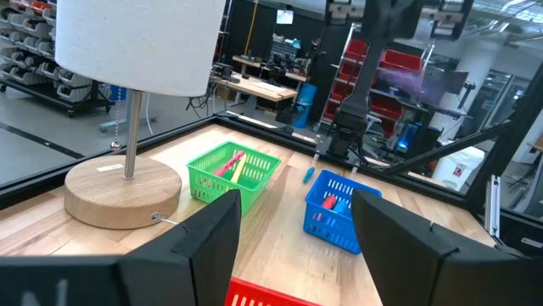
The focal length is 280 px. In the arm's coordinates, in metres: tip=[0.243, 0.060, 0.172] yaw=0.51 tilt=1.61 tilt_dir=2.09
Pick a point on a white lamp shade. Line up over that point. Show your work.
White lamp shade: at (137, 43)
Going straight down, the gripper lands: below the image
Error right in the image ≈ -0.157 m
Error up in the image ≈ 0.183 m
Image right, in the arm's axes = (cos(yaw), sin(yaw)) = (cos(0.51), sin(0.51)) = (0.873, 0.488)
Image up, in the arm's axes = (-sin(yaw), cos(yaw)) = (-0.488, 0.873)
Move = error right * image right + error up * image up = -0.157 * (0.873, 0.488) + 0.183 * (-0.488, 0.873) = (-0.226, 0.083) m
Goal = tip + move = (0.243, 0.060) + (-0.226, 0.083) = (0.017, 0.143) m
Distance to move = sqrt((-0.226)^2 + 0.083^2) = 0.241 m
Lined up before moving (within 0.02 m)? 0.241 >= 0.02, so no
